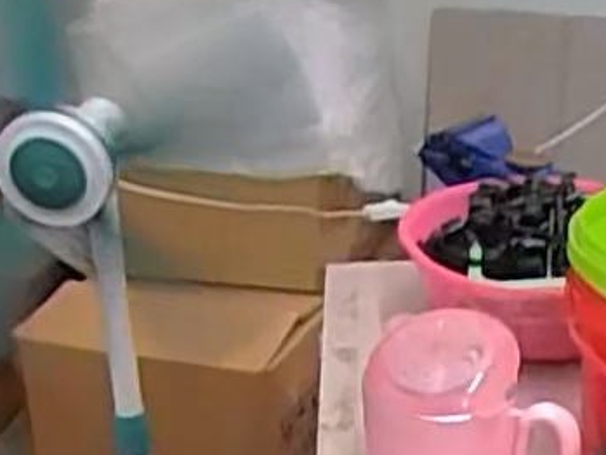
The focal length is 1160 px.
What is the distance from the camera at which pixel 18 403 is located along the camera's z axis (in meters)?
1.858

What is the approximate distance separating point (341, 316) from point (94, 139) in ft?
1.077

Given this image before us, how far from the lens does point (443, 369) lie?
575 mm

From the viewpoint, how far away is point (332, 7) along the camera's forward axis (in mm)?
1577

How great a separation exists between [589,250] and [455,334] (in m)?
0.081

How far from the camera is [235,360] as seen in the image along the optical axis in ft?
5.397

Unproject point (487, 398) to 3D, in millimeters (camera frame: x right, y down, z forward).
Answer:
(89, 83, 553)

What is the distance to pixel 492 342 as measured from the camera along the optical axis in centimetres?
58.4

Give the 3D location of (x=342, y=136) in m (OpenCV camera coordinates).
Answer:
(0.062, -0.141, 1.791)

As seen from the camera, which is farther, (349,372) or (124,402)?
(124,402)

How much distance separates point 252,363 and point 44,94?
56.8 cm

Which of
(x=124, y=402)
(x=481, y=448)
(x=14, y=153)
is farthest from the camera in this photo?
(x=124, y=402)

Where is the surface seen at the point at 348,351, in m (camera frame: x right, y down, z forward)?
(0.031, 0.084, 0.780)

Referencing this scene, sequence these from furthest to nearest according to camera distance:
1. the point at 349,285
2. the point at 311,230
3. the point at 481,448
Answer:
1. the point at 311,230
2. the point at 349,285
3. the point at 481,448

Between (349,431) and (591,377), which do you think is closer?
(591,377)

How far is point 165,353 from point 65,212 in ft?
2.109

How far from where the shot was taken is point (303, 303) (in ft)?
5.697

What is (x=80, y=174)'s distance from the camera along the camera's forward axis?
41.47 inches

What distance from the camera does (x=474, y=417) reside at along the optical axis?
553 mm

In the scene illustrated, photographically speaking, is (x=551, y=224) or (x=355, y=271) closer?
(x=551, y=224)

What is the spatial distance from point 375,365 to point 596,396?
11.6 centimetres

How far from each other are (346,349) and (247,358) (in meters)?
0.875

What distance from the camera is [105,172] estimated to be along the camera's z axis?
1062mm
